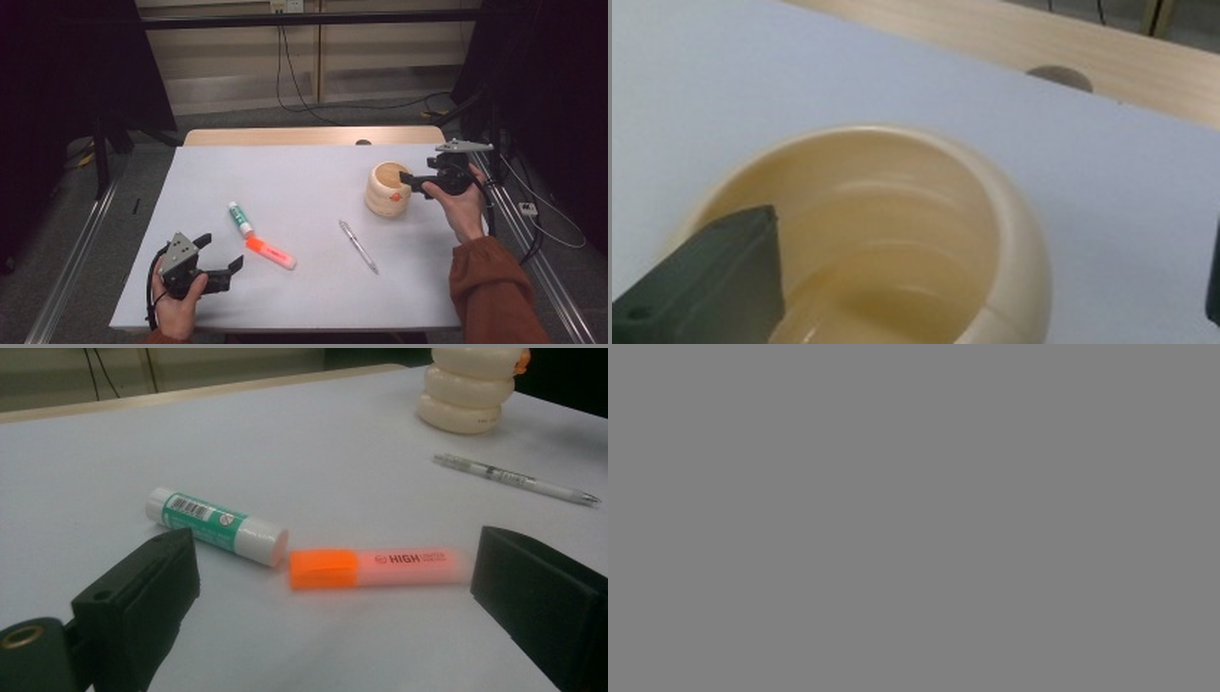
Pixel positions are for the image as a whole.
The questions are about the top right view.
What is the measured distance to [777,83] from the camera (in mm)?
337

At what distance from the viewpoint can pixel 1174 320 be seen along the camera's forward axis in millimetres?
206

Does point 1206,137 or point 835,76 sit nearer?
point 1206,137

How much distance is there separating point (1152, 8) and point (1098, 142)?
123.2 centimetres

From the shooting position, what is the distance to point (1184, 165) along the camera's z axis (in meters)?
0.26

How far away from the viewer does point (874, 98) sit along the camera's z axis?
0.32 meters

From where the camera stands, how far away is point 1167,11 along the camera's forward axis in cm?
132.1

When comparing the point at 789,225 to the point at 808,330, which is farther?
the point at 808,330

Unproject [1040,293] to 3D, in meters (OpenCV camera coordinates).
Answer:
(0.029, 0.028, 0.121)

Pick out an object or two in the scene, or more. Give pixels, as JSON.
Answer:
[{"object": "cup", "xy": [920, 271]}]

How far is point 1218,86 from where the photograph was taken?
329 millimetres

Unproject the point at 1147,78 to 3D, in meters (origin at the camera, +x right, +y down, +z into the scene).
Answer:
(0.152, -0.061, 0.340)

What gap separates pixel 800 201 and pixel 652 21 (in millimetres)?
312

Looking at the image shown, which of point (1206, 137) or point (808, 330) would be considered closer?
point (808, 330)

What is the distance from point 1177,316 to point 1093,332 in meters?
0.04

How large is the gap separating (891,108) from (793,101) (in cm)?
6.0

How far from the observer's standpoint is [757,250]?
0.09 metres

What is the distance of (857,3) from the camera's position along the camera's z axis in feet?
1.44
